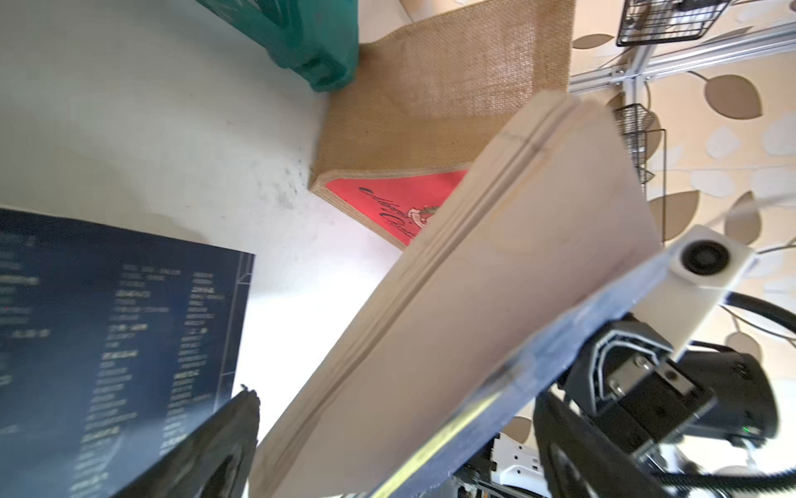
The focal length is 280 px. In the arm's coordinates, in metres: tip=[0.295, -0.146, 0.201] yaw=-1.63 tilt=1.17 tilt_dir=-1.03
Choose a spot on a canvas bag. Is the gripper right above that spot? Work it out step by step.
Canvas bag: pixel (430, 108)
Where the gripper would land: (206, 358)
Error right in the image ≈ 0.174 m
Error up in the image ≈ 0.199 m
Image right, in the arm's axes = (cos(yaw), sin(yaw)) = (cos(-1.63), sin(-1.63)) = (-0.059, -0.998)
Image up, in the arm's axes = (-sin(yaw), cos(yaw)) = (0.998, -0.059)
Move = error right × image right + error up × image up = 0.174 × (-0.059, -0.998) + 0.199 × (0.998, -0.059) = (0.188, -0.185) m
Goal = tip + move = (0.295, -0.146) + (0.188, -0.185) = (0.483, -0.331) m
Distance to move = √(0.188² + (-0.185)²) = 0.264 m
Lined up (within 0.02 m)? 0.264 ≥ 0.02, so no
